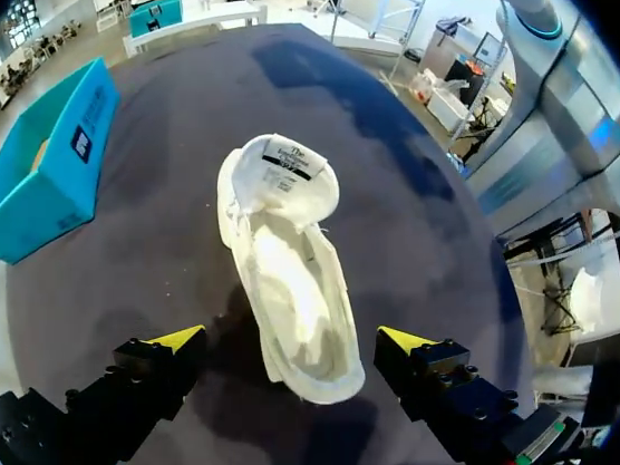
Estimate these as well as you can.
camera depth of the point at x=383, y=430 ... 208 millimetres
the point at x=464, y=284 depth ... 305 millimetres
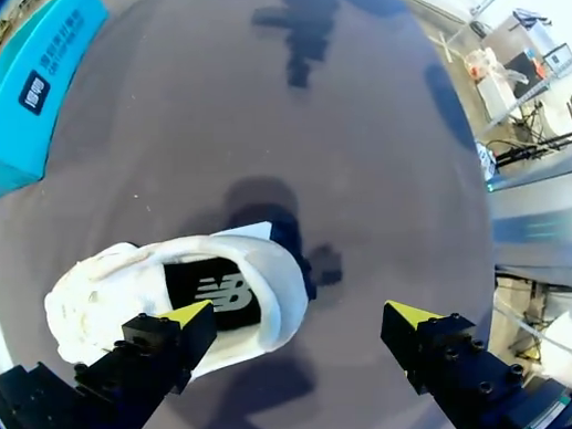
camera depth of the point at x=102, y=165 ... 207 millimetres
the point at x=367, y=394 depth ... 207 millimetres
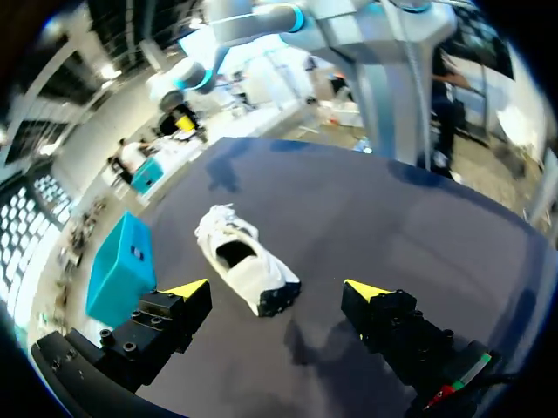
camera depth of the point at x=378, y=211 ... 307 millimetres
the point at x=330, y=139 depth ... 1934 millimetres
